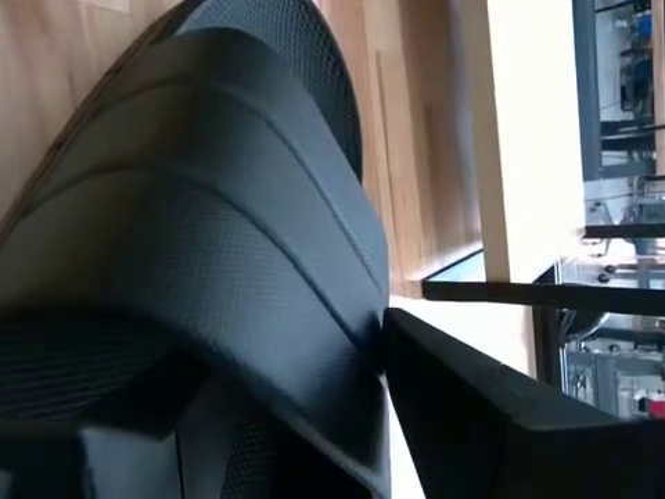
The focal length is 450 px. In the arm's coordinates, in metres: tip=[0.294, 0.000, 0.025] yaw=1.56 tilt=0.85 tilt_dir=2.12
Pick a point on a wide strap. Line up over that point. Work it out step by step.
Wide strap: at (212, 264)
Spot straight below the gripper: (317, 327)
Error right in the image ≈ -0.043 m
Error up in the image ≈ 0.015 m
Image right, in the arm's axes = (cos(yaw), sin(yaw)) = (cos(1.56), sin(1.56)) = (0.011, 1.000)
Image up, in the arm's axes = (-sin(yaw), cos(yaw)) = (-1.000, 0.011)
Move = error right · image right + error up · image up = -0.043 · (0.011, 1.000) + 0.015 · (-1.000, 0.011) = (-0.015, -0.043) m
New position = tip + move = (0.294, 0.000) + (-0.015, -0.043) = (0.279, -0.043) m
Distance to move = √((-0.015)² + (-0.043)²) = 0.046 m
Lined up before the move (within 0.02 m)? 0.046 ≥ 0.02, so no
